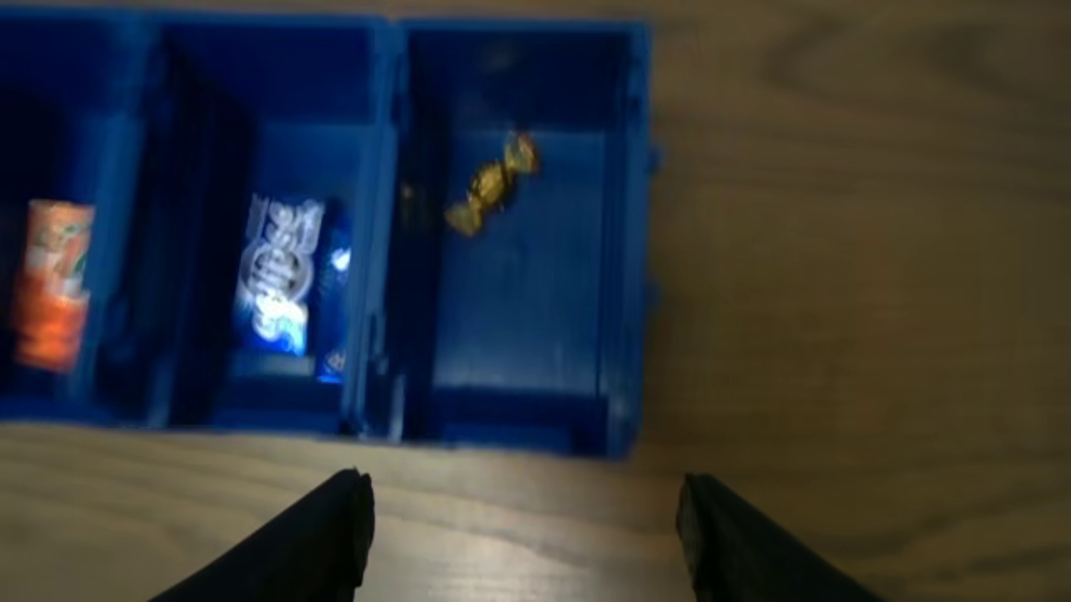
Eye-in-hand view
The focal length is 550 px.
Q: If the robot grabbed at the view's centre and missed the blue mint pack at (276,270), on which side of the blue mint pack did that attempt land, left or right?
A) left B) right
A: B)
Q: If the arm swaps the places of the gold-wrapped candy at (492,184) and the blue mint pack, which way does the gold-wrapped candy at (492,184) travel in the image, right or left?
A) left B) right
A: A)
